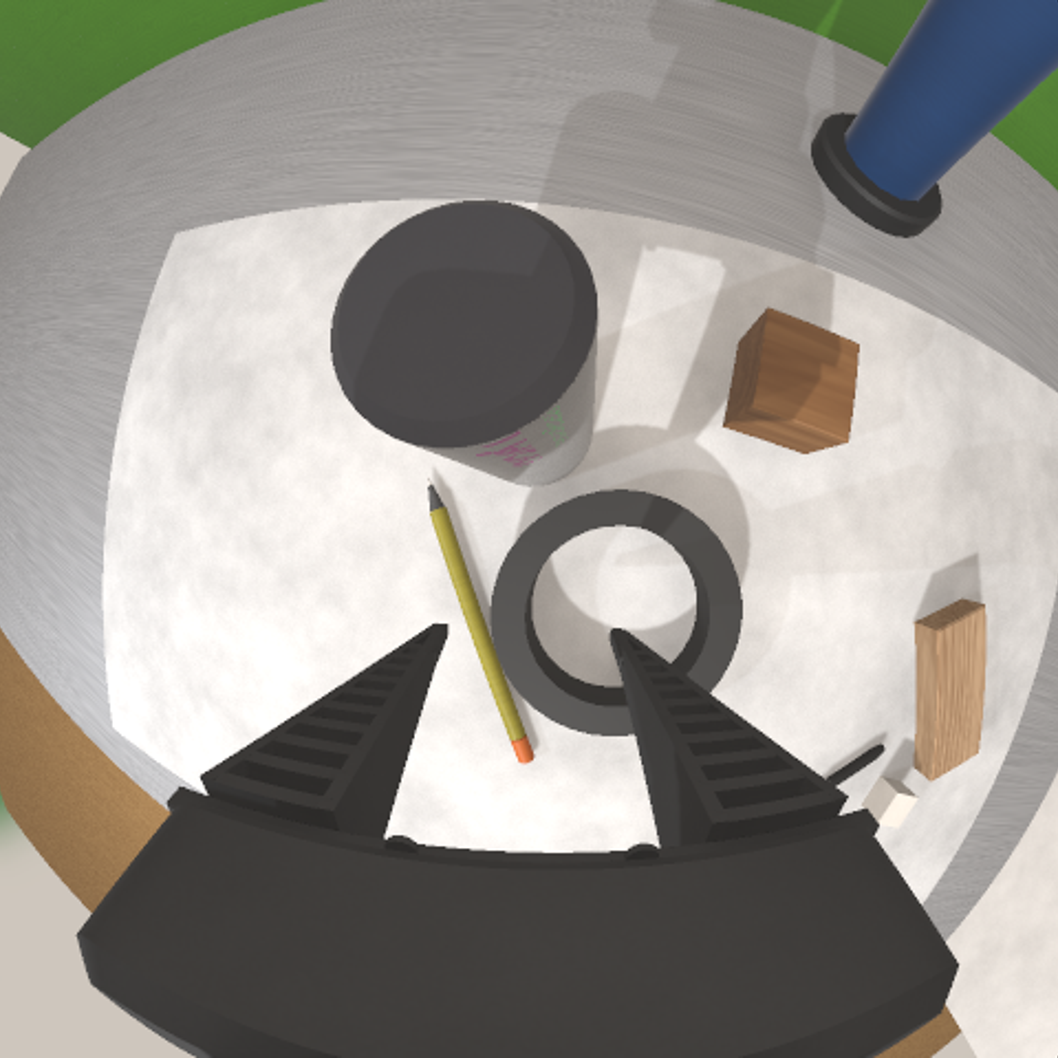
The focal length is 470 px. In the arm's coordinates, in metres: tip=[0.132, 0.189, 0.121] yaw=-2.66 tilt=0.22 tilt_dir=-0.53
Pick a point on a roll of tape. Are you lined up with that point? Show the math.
Roll of tape: at (583, 695)
Going straight down, the gripper lands at: (542, 605)
Gap right in the image ≈ 0.021 m
Gap up in the image ≈ -0.036 m
Image right, in the arm's axes = (cos(yaw), sin(yaw)) = (cos(-2.66), sin(-2.66)) = (-0.886, -0.463)
Image up, in the arm's axes = (-sin(yaw), cos(yaw)) = (0.463, -0.886)
Move = gap right × image right + gap up × image up = 0.021 × (-0.886, -0.463) + (-0.036) × (0.463, -0.886) = (-0.035, 0.022) m
Target = tip + move = (0.132, 0.189) + (-0.035, 0.022) = (0.097, 0.211) m
Length of the move = √((-0.035)² + 0.022²) = 0.041 m
Lined up (within 0.02 m)? 0.041 ≥ 0.02, so no
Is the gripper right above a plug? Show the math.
Plug: at (856, 765)
Going straight down, the gripper lands at: (542, 605)
Gap right in the image ≈ 0.175 m
Gap up in the image ≈ -0.086 m
Image right, in the arm's axes = (cos(yaw), sin(yaw)) = (cos(-2.66), sin(-2.66)) = (-0.886, -0.463)
Image up, in the arm's axes = (-sin(yaw), cos(yaw)) = (0.463, -0.886)
Move = gap right × image right + gap up × image up = 0.175 × (-0.886, -0.463) + (-0.086) × (0.463, -0.886) = (-0.195, -0.005) m
Target = tip + move = (0.132, 0.189) + (-0.195, -0.005) = (-0.063, 0.184) m
Length of the move = √((-0.195)² + (-0.005)²) = 0.195 m
Lined up (within 0.02 m)? 0.195 ≥ 0.02, so no
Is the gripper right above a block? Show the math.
Block: at (792, 384)
Going straight down, the gripper lands at: (542, 605)
Gap right in the image ≈ 0.097 m
Gap up in the image ≈ 0.095 m
Image right, in the arm's axes = (cos(yaw), sin(yaw)) = (cos(-2.66), sin(-2.66)) = (-0.886, -0.463)
Image up, in the arm's axes = (-sin(yaw), cos(yaw)) = (0.463, -0.886)
Move = gap right × image right + gap up × image up = 0.097 × (-0.886, -0.463) + 0.095 × (0.463, -0.886) = (-0.042, -0.129) m
Target = tip + move = (0.132, 0.189) + (-0.042, -0.129) = (0.090, 0.060) m
Length of the move = √((-0.042)² + (-0.129)²) = 0.136 m
Lined up (within 0.02 m)? 0.136 ≥ 0.02, so no
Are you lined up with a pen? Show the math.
Pen: at (479, 627)
Going straight down, the gripper lands at: (542, 605)
Gap right in the image ≈ -0.027 m
Gap up in the image ≈ -0.009 m
Image right, in the arm's axes = (cos(yaw), sin(yaw)) = (cos(-2.66), sin(-2.66)) = (-0.886, -0.463)
Image up, in the arm's axes = (-sin(yaw), cos(yaw)) = (0.463, -0.886)
Move = gap right × image right + gap up × image up = -0.027 × (-0.886, -0.463) + (-0.009) × (0.463, -0.886) = (0.020, 0.020) m
Target = tip + move = (0.132, 0.189) + (0.020, 0.020) = (0.152, 0.209) m
Length of the move = √(0.020² + 0.020²) = 0.028 m
Lined up (within 0.02 m)? 0.028 ≥ 0.02, so no
